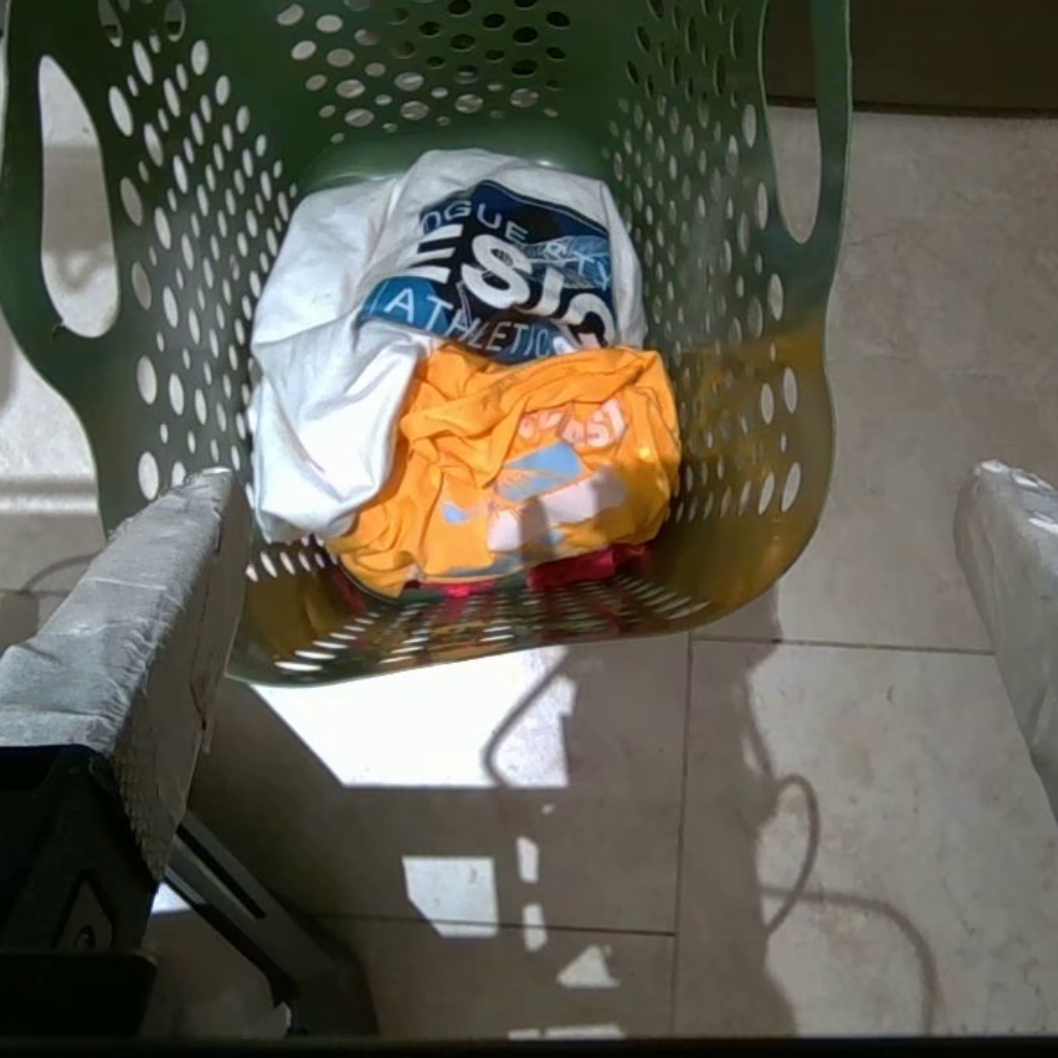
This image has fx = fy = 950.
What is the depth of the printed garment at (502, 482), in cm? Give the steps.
True size: about 12.1 cm
Endpoints: (481, 356), (518, 572)
Size in pixels = sqrt((518 - 481)^2 + (572 - 356)^2) = 219 px
Depth = focal length * true size / size in pixels = 950 * 12.1 / 219 = 52.5 cm
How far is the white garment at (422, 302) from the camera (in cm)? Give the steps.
True size: about 23.6 cm
Endpoints: (247, 412), (605, 187)
Size in pixels = sqrt((605 - 247)^2 + (412 - 187)^2) = 423 px
Depth = focal length * true size / size in pixels = 950 * 23.6 / 423 = 53.0 cm
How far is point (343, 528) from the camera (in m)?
0.493
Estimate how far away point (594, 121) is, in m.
0.621
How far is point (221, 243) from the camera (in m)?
0.499
